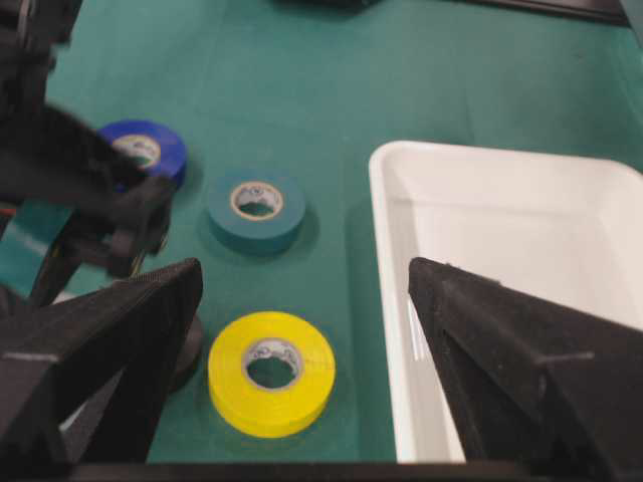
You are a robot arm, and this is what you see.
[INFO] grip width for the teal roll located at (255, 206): 6.7 cm
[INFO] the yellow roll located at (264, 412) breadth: 7.3 cm
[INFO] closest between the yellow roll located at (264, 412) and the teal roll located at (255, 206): the yellow roll
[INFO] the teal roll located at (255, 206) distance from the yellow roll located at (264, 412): 17.1 cm
